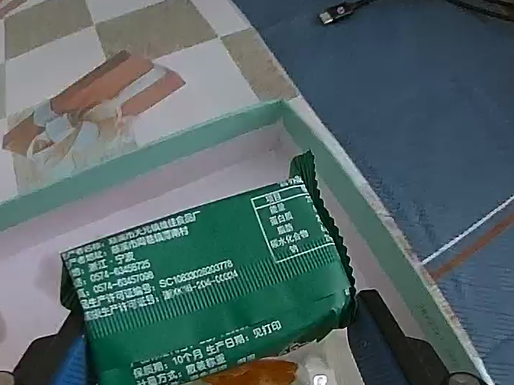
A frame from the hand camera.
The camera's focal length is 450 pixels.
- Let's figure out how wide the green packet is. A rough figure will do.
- 4 cm
